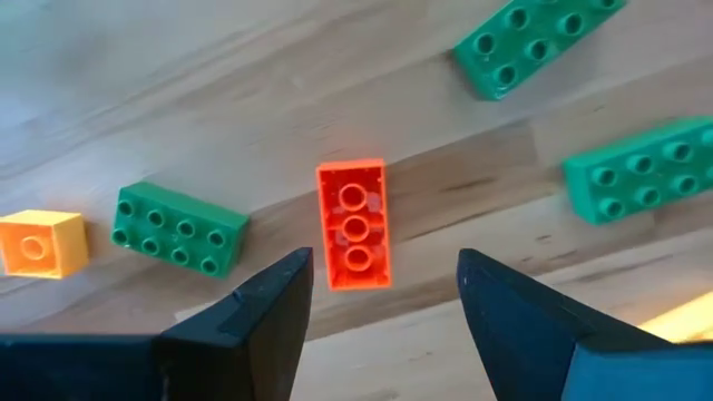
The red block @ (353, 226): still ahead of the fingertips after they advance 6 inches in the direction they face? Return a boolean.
false

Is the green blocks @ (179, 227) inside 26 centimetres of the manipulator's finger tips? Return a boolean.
true

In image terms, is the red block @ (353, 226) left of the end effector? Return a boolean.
true

